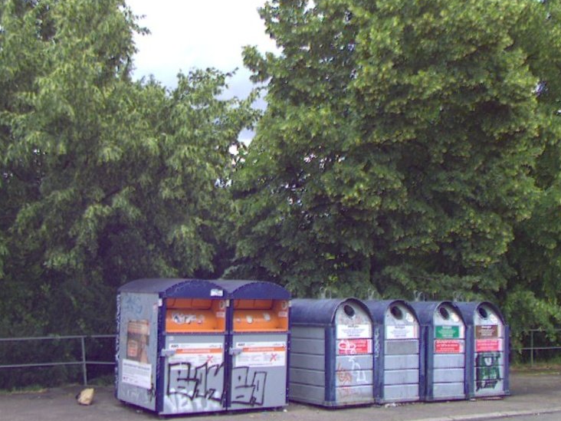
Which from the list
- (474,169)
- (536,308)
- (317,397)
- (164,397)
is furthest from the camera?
(536,308)

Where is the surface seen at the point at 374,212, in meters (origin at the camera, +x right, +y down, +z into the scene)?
(1.90, 0.06, 16.76)

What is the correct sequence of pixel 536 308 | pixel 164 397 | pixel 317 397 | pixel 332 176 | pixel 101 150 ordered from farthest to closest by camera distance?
1. pixel 536 308
2. pixel 332 176
3. pixel 317 397
4. pixel 101 150
5. pixel 164 397

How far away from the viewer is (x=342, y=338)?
476 inches

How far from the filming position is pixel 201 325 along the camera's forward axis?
1107cm

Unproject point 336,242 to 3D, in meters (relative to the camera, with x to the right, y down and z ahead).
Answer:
(1.27, 0.76, 18.84)

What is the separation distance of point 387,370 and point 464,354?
1785mm

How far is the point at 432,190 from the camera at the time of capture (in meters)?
20.8

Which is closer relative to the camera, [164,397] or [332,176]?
[164,397]

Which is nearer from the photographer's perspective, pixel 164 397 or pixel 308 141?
pixel 164 397

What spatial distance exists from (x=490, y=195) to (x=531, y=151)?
198 centimetres

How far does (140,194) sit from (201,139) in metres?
1.26

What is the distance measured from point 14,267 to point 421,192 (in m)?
9.14

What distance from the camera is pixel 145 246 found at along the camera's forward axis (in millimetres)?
12790

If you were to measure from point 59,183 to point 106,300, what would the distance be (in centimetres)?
217

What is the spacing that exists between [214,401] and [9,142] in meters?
5.02

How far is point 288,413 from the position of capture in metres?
11.4

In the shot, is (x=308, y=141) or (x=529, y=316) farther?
(x=529, y=316)

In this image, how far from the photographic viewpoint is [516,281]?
20.7 m

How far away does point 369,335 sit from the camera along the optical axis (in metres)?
12.5

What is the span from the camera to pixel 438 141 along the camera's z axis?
1739 centimetres

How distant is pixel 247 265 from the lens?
18.6 m

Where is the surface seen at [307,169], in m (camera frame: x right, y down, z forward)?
(0.61, -0.98, 19.95)
